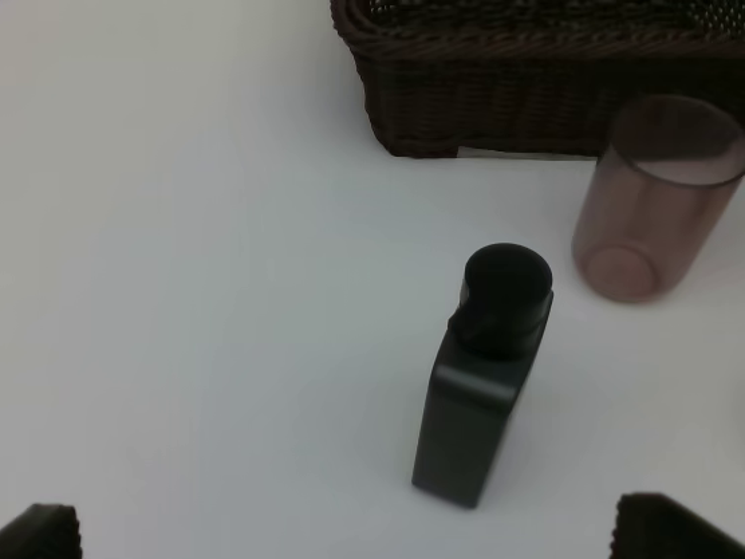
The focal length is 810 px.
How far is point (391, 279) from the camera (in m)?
0.458
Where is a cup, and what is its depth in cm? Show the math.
Position in the image: (659, 201)
Opposite edges: (619, 301), (698, 100)
Apparent size = sqrt((698 - 619)^2 + (301 - 100)^2) = 216 px
Real size ≈ 10.8 cm
Distance = focal length * real size / apparent size = 810 * 10.8 / 216 = 40.5 cm
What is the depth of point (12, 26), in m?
0.583
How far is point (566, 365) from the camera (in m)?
0.426
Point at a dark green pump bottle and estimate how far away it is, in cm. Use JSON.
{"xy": [484, 376], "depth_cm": 29.7}
